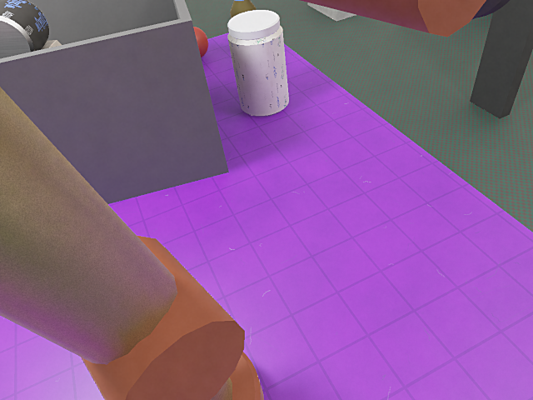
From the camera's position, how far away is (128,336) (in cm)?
19.7

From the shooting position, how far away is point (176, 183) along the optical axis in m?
0.581

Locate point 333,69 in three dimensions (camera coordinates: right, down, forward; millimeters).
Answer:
(369, -718, 2220)

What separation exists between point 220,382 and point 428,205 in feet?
1.162

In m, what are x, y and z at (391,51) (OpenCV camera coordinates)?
(0.707, -0.844, 2.290)

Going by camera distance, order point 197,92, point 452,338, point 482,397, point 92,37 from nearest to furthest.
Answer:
point 482,397 < point 452,338 < point 197,92 < point 92,37

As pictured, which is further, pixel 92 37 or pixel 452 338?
pixel 92 37

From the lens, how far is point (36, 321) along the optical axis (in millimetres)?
165

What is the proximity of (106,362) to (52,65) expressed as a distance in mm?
353

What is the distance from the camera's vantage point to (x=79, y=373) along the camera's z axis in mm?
400

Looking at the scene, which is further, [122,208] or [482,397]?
[122,208]

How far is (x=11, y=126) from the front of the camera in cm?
13.0

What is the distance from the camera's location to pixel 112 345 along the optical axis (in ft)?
0.636

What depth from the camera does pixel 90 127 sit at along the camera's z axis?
0.491 m

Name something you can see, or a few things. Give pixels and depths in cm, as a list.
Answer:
- jar (259, 62): 61.0 cm

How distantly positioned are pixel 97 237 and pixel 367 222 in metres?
0.381

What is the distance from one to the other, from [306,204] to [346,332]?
0.182 meters

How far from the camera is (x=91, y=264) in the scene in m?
0.164
